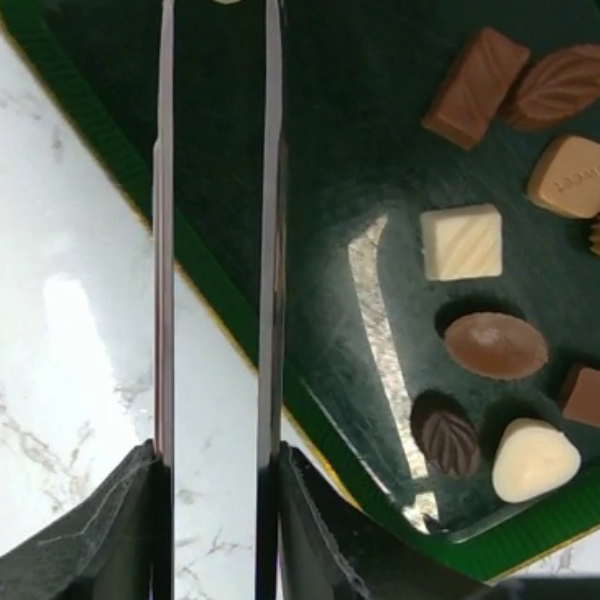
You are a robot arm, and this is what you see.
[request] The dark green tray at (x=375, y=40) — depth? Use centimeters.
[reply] 23.3 cm
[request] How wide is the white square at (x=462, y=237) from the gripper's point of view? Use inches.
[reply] 1.1 in
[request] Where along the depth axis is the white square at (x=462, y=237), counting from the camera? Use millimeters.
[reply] 233 mm
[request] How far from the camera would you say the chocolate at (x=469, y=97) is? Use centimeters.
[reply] 22.0 cm
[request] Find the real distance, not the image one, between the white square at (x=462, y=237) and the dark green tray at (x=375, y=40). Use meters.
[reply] 0.079 m
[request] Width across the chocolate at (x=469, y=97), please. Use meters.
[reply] 0.021 m
